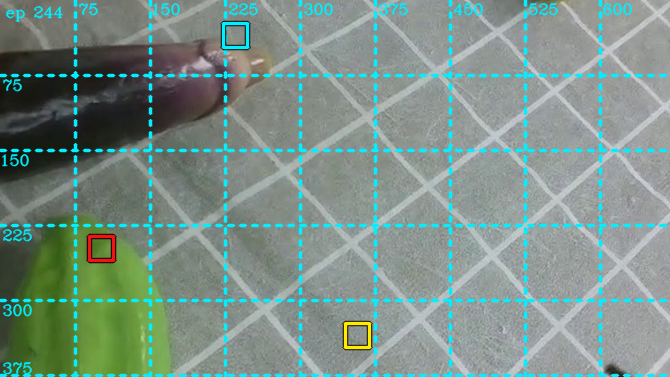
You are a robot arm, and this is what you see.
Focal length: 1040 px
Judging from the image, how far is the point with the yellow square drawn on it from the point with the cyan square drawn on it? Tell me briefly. I'd say 0.139 m.
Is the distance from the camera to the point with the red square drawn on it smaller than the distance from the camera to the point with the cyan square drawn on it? Yes
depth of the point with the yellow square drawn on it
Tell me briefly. It's 0.387 m away.
